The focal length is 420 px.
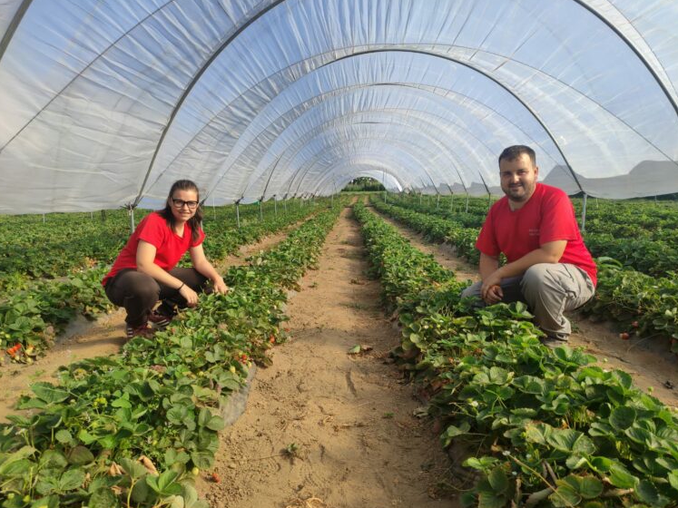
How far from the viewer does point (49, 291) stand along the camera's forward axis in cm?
509

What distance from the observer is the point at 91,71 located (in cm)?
522

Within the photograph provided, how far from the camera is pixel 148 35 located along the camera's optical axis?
17.7 feet

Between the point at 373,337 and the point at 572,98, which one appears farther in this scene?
the point at 572,98

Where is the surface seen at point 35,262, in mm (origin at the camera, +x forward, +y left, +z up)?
(7220, 5199, -149)

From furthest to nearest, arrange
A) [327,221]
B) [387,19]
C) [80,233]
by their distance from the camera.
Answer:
1. [327,221]
2. [80,233]
3. [387,19]

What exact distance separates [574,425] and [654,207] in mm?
23114

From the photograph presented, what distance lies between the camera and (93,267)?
794cm

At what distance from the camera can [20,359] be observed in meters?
4.03

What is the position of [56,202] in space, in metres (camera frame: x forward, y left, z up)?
(6.44, 4.32, 0.78)

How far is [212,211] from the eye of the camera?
27306 mm

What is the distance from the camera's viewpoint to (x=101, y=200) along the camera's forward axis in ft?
23.4

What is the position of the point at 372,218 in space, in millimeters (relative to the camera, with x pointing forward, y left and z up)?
(17565, -1407, 1498)

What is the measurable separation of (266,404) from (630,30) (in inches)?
266

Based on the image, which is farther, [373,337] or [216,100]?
[216,100]

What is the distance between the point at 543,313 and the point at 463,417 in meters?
1.73

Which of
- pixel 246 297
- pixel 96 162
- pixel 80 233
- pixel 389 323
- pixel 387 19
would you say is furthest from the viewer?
pixel 80 233

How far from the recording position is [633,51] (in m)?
6.07

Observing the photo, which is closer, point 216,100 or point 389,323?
point 389,323

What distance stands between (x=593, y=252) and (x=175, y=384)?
28.5 feet

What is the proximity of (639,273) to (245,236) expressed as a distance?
345 inches

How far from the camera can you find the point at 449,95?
40.9 feet

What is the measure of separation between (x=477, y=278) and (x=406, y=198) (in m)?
34.6
